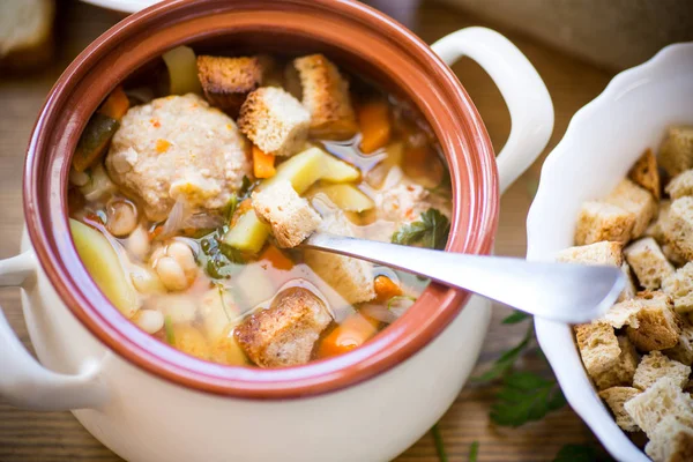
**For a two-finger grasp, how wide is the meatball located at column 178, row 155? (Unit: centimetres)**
To fit around the meatball located at column 178, row 155, the fingers should spread 4.0 cm.

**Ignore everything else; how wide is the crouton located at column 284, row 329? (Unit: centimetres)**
The crouton located at column 284, row 329 is roughly 2.1 cm across.

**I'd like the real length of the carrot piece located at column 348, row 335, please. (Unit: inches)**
Based on the photo, the length of the carrot piece located at column 348, row 335 is estimated at 0.8 in.

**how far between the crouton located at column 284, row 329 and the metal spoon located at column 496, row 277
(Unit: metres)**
Straight-line distance, the crouton located at column 284, row 329 to the metal spoon located at column 496, row 277: 0.068 m.

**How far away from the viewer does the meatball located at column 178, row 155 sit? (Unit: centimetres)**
The range from the camera to the meatball located at column 178, row 155 is 37.5 cm.

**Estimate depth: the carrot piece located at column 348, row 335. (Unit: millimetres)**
The carrot piece located at column 348, row 335 has a depth from the camera of 366 mm.

